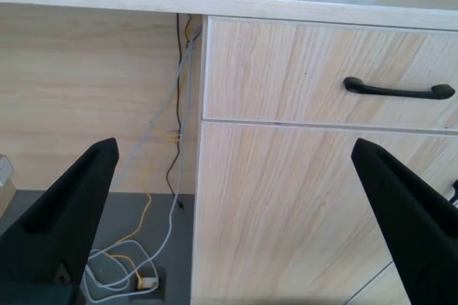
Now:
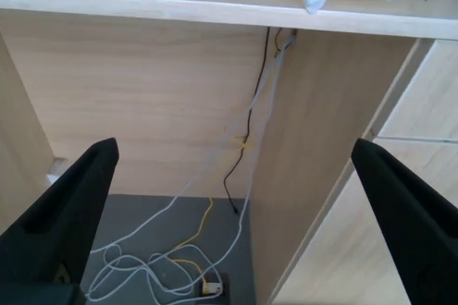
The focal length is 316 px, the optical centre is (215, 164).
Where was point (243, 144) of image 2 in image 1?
[177, 138]
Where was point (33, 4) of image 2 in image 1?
out of view
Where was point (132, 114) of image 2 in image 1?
[61, 108]
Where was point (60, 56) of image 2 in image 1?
out of view
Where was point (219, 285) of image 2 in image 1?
[155, 279]
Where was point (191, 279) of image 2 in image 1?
[127, 274]
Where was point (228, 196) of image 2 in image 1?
[171, 191]
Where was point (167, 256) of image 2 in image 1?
[106, 252]
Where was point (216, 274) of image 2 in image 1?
[153, 268]
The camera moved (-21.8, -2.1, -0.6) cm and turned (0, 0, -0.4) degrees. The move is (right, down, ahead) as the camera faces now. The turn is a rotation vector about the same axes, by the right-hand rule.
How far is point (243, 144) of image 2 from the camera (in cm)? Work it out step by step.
Same point in image 1: (177, 138)
Lens distortion: small
With the camera's turn undone = (177, 138) rotated by (0, 0, 0.4) degrees = (177, 138)
Disparity in x = 177 - 243 = -66 px
Pixels from centre = 177 - 215 = -38 px
Depth = (focal length * move right - pixels from centre * move ahead) / disparity = (316 * (-21.8) - (-38) * (-0.6)) / (-66) = (-6888.8 - 22.8) / (-66) = -6911.6 / (-66) = 104.7 cm
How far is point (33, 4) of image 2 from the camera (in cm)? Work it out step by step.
Same point in image 1: out of view, so can't triangulate
Estimated depth: about 28.4 cm
